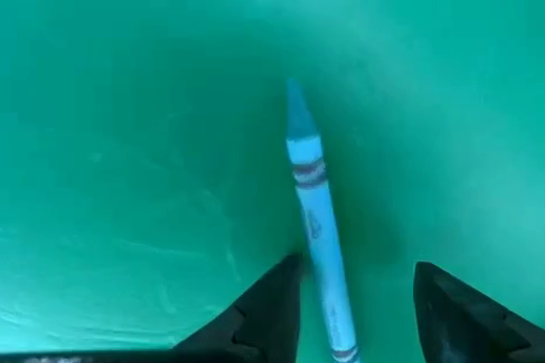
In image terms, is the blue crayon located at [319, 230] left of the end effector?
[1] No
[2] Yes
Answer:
2
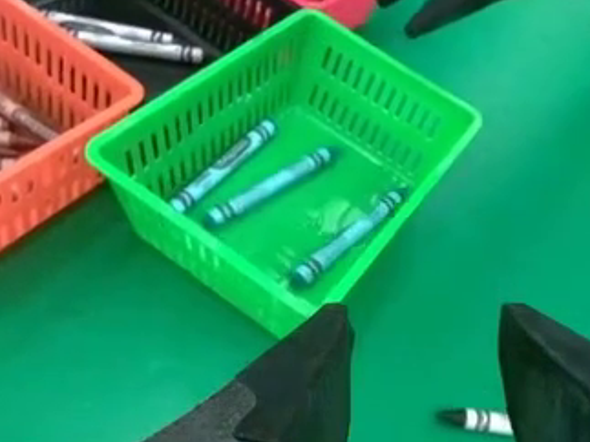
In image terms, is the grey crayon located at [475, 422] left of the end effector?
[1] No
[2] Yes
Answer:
1
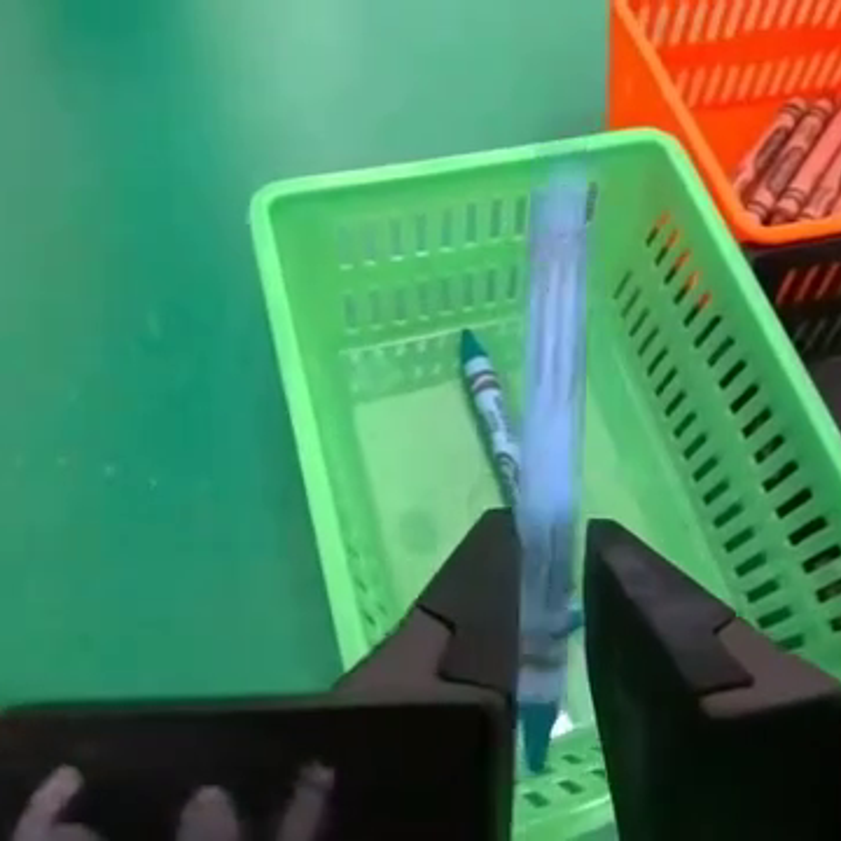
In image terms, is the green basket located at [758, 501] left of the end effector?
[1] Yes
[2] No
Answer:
2
